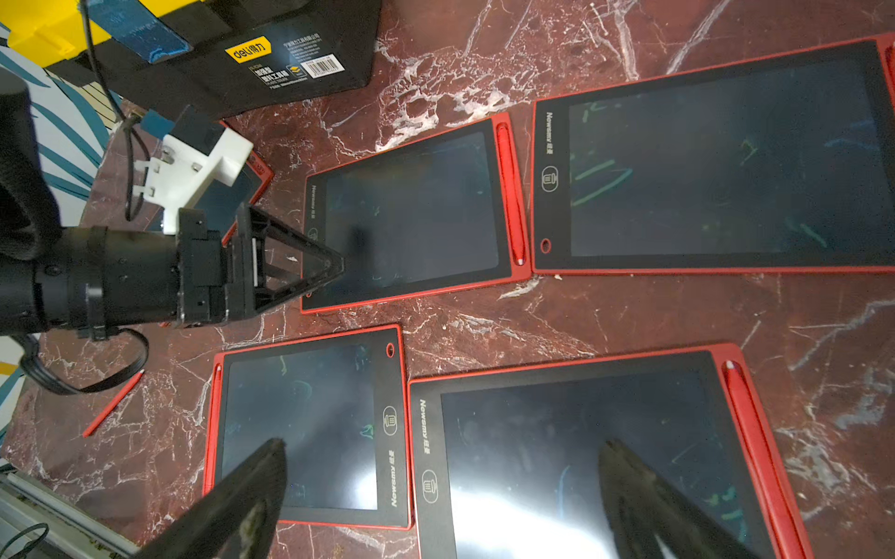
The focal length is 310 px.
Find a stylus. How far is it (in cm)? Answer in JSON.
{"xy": [505, 150], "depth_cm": 27.3}
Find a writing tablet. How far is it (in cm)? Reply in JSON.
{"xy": [725, 167], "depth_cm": 21.3}
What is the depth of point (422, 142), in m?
0.305
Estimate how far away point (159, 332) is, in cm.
38.3
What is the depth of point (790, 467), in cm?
17.5
